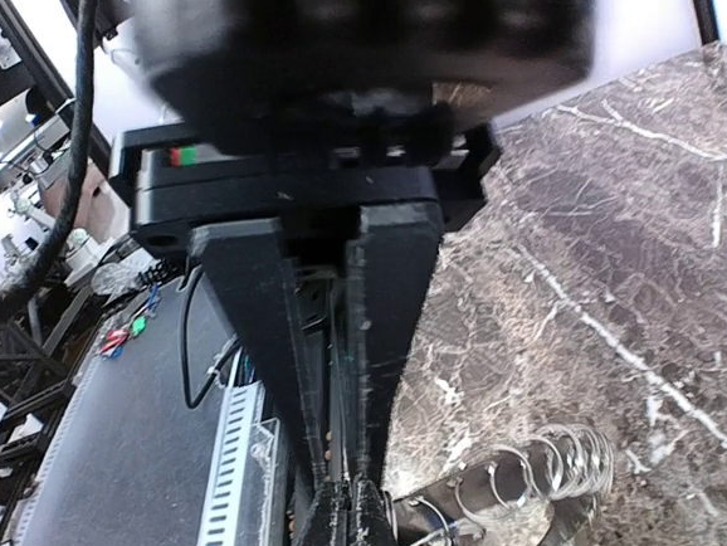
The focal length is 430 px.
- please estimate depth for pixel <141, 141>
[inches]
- Roughly 3.6 in.
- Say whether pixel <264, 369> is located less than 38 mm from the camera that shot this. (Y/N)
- N.
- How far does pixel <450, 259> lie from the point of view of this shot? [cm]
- Roughly 40.1 cm.
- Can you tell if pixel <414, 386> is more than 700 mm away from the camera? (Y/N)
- N.
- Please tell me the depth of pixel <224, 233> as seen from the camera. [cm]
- Roughly 8.8 cm.
